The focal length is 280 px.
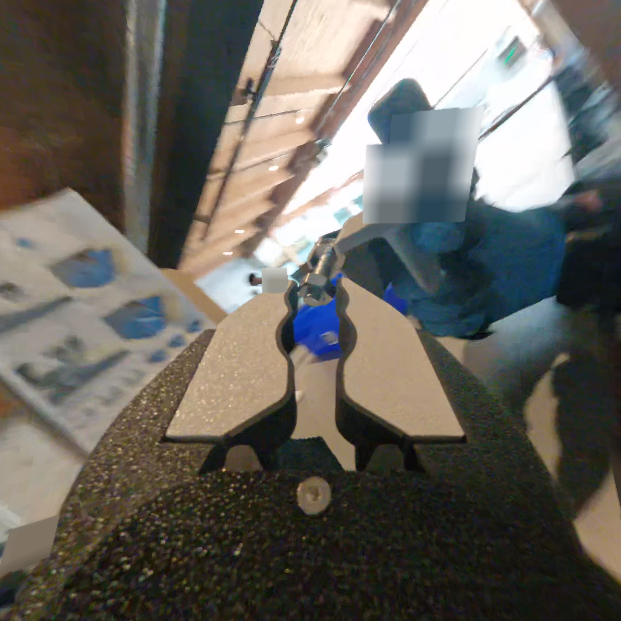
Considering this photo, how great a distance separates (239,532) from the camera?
45 mm

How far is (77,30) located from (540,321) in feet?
11.251

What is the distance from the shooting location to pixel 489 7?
4.012m

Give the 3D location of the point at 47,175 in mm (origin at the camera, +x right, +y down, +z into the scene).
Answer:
(-2647, -1370, 2884)

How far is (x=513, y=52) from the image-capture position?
4501 mm

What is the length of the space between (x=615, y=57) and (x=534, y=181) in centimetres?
115.4

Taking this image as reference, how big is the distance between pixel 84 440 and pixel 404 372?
542mm

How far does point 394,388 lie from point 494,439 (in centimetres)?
2.4

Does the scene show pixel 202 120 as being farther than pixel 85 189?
No

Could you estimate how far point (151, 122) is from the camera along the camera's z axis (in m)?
2.267

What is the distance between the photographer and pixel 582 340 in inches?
6.85

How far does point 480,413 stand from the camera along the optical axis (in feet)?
0.218

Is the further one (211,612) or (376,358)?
(376,358)

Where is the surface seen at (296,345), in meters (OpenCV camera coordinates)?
(-0.043, 0.120, 0.969)

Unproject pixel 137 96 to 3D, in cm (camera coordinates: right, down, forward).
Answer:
(-125.1, -156.3, 205.0)

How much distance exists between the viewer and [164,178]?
3309 millimetres

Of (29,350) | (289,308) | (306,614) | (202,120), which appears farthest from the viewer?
(202,120)

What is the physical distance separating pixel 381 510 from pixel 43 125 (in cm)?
373.1

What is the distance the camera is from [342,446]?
0.282 m

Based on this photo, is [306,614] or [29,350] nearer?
[306,614]

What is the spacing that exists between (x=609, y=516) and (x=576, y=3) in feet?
5.751

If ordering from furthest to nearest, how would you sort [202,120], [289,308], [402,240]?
[202,120] → [402,240] → [289,308]

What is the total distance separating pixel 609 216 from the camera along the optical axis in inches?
6.94
